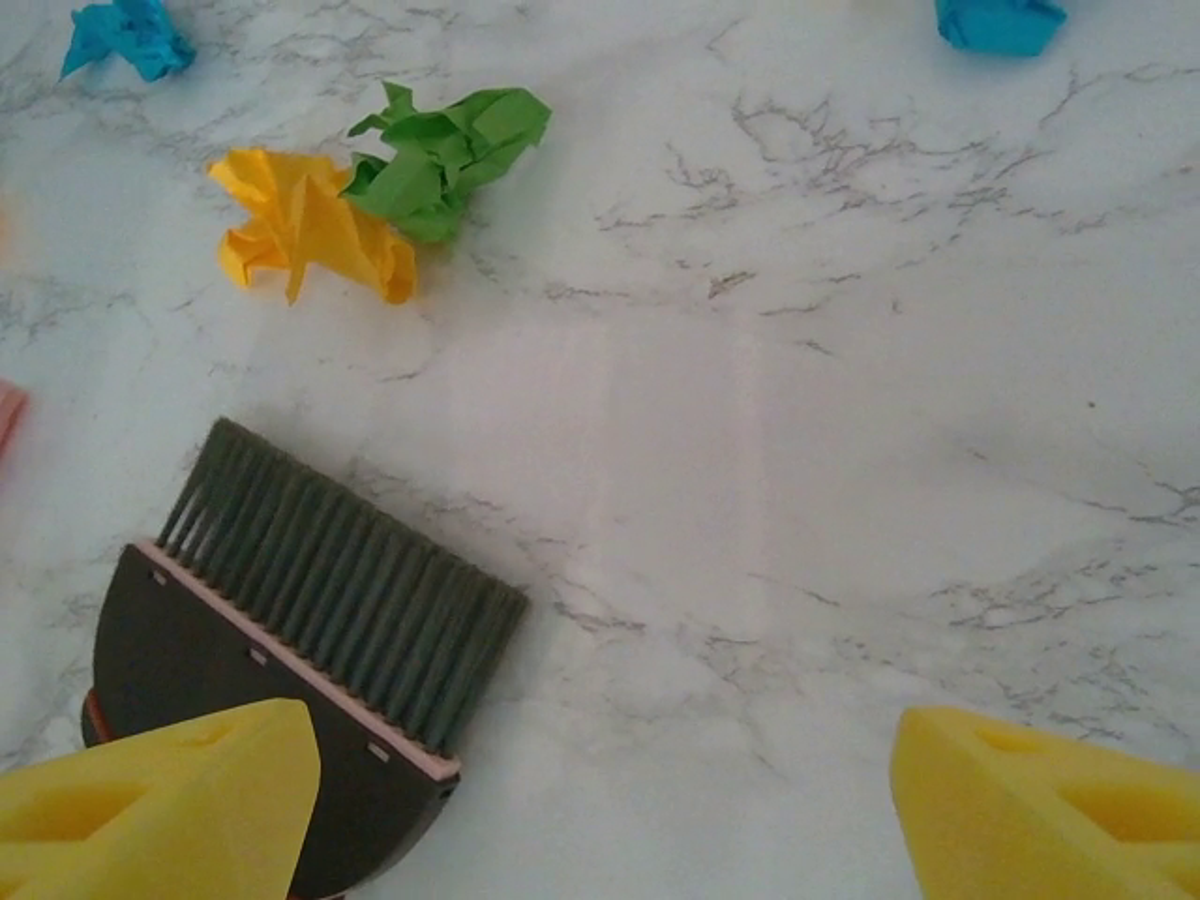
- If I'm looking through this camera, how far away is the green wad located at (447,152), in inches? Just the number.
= 9.4
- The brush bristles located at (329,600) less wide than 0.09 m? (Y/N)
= Y
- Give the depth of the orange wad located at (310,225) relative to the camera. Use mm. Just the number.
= 260
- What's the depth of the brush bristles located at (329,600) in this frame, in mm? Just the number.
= 232
